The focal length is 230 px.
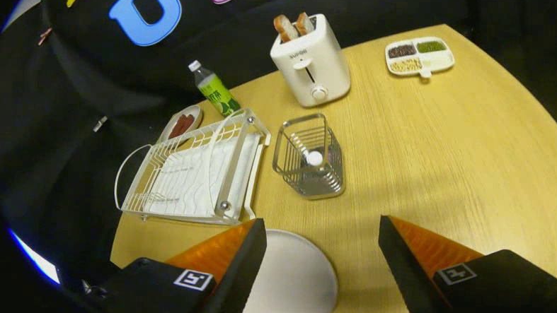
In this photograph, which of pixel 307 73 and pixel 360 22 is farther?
pixel 360 22

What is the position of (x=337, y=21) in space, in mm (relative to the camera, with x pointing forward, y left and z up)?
(590, -166, 482)

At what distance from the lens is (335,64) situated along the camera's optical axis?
0.39 metres

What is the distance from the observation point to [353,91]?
1.451ft

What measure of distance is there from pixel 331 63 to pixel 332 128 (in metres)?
0.14

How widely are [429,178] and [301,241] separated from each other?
194 mm

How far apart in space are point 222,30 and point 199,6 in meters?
0.13

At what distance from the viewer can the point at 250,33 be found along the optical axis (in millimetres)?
656

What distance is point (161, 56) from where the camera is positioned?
2.442 feet

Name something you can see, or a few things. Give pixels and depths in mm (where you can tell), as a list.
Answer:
- plate (296, 284): 260 mm
- small dish (183, 122): 747 mm
- green-labelled bottle (215, 88): 549 mm
- divided snack tray (420, 56): 379 mm
- toaster (311, 61): 378 mm
- wire basket (310, 155)

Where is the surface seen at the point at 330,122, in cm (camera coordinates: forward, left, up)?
(41.8, -9.6, 7.2)

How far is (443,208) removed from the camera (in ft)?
0.72

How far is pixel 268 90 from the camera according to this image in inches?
24.85

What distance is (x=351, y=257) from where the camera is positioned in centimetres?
24.9

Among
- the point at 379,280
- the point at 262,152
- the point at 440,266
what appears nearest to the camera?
the point at 440,266

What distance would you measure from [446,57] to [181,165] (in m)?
0.70

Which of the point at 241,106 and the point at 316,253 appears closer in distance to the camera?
the point at 316,253

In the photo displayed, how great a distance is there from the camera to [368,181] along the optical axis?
0.995 ft
